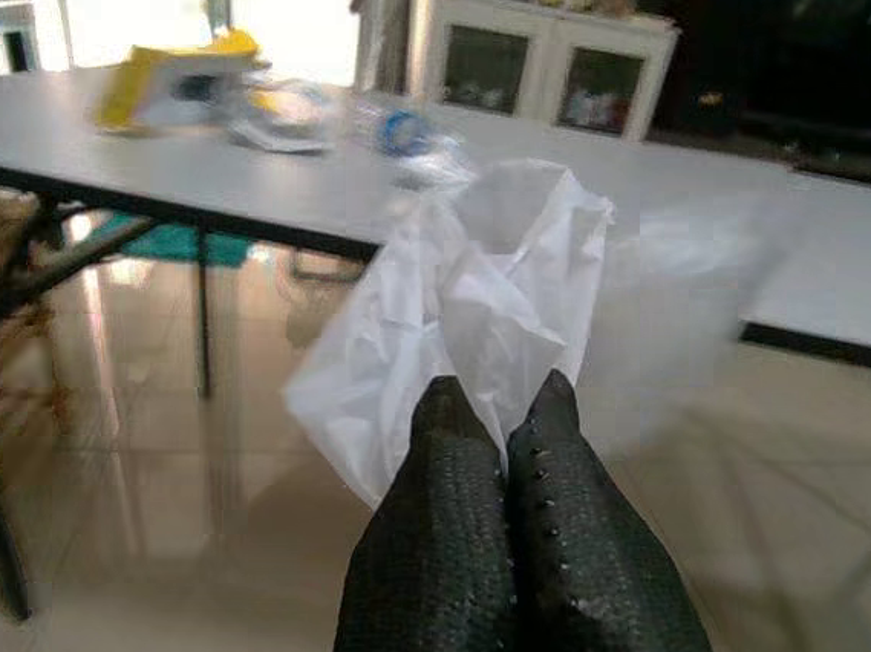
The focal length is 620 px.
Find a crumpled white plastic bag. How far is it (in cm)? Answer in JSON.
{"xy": [475, 302], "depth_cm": 9.9}
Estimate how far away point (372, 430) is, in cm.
11.4
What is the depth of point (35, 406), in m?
1.11
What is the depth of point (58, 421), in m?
1.10
